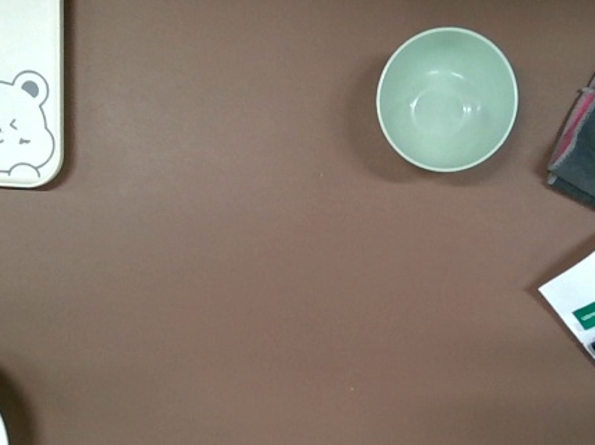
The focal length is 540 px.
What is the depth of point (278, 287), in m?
0.53
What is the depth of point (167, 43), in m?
0.51
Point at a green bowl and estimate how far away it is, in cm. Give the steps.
Location: (448, 90)
Edge pixels: (446, 28), (446, 171)
Apparent size = 171 - 28 = 143 px
Physical size ≈ 12.2 cm
Distance = focal length * physical size / apparent size = 540 * 12.2 / 143 = 46.1 cm
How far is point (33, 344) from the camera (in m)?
0.55
